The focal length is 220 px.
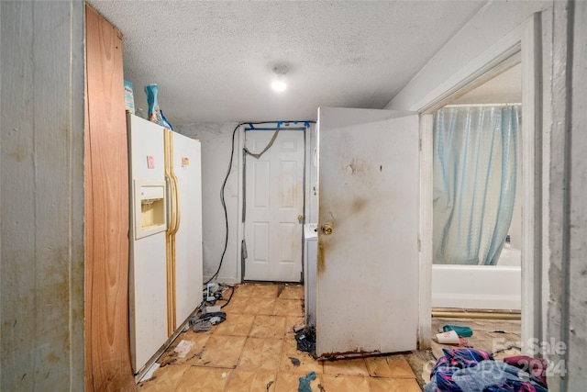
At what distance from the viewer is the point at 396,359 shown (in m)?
1.77

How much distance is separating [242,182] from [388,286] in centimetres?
226

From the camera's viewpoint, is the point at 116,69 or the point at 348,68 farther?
the point at 348,68

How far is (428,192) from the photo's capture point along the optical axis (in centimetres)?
181

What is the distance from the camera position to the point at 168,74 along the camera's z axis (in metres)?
1.80

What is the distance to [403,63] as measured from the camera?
1658mm

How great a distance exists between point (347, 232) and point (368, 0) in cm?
142

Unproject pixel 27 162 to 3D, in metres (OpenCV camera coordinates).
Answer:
(-0.44, -0.05, 0.36)

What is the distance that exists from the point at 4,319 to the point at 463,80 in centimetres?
188

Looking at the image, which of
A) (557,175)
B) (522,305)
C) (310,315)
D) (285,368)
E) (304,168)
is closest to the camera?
(557,175)

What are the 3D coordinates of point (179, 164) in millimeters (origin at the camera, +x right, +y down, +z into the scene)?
(-1033, -282, 2010)

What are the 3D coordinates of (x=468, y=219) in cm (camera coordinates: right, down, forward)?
(192, 26, 244)

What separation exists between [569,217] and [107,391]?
7.20 feet

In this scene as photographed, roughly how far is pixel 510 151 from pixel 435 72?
163 centimetres

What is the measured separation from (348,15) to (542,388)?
1.75 metres

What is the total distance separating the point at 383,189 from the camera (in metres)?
1.79

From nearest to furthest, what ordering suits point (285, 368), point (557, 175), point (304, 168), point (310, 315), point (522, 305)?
point (557, 175), point (522, 305), point (285, 368), point (310, 315), point (304, 168)

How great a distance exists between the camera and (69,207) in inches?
16.9

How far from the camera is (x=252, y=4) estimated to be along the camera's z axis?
43.5 inches

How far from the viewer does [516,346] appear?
5.63 feet

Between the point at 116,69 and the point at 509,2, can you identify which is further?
the point at 116,69

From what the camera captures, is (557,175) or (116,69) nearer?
(557,175)

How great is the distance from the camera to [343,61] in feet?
5.32
